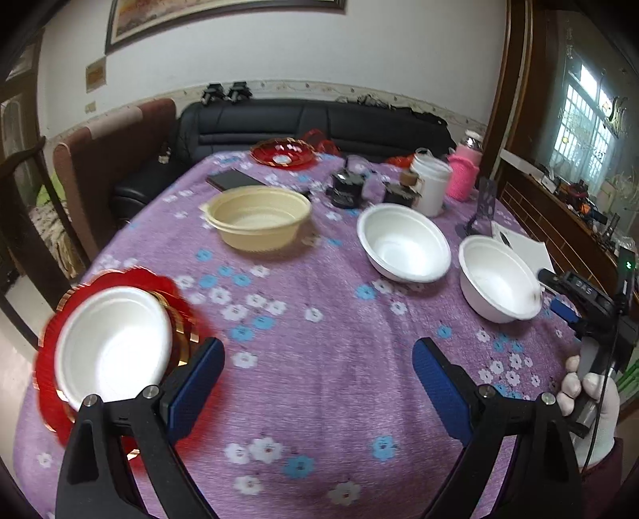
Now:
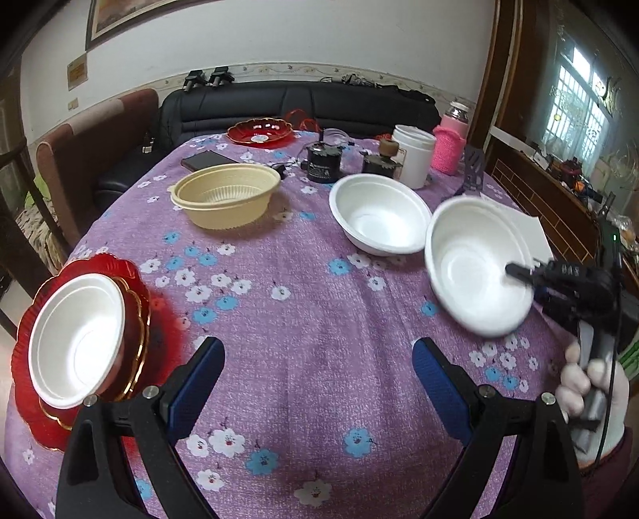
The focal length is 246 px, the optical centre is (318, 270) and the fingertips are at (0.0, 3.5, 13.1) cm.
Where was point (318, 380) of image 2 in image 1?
[349, 393]
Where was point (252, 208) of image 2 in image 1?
[284, 233]
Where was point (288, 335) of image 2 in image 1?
[321, 354]
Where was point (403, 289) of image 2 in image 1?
[422, 314]
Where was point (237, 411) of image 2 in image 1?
[275, 421]
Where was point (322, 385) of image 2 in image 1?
[352, 398]
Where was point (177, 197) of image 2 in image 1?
[212, 218]
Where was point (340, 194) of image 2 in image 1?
[366, 223]
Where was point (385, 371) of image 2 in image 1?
[407, 386]
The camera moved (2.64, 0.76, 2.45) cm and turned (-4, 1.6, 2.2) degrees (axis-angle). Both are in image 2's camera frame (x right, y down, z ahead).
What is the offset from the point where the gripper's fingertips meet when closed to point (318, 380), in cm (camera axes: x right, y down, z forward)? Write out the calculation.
Same point in image 1: (349, 393)
Lens distortion: too large to triangulate
Depth ≈ 18.5 cm
Right of the camera ≈ 0.0 cm
Down from the camera ≈ 8.9 cm
From the fingertips = (right, down, depth) - fingertips = (0.0, 8.9, 18.5) - (0.0, 3.5, 13.1) = (0.0, 5.4, 5.4) cm
Between the fingers? no
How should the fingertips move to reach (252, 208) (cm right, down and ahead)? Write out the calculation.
Same point in image 1: (284, 233)
Lens distortion: too large to triangulate
Depth ≈ 27.6 cm
Right of the camera ≈ -7.8 cm
Down from the camera ≈ -7.3 cm
From the fingertips = (right, down, depth) - fingertips = (-7.8, -7.3, 27.6) - (0.0, 3.5, 13.1) = (-7.8, -10.8, 14.5) cm
Between the fingers? no
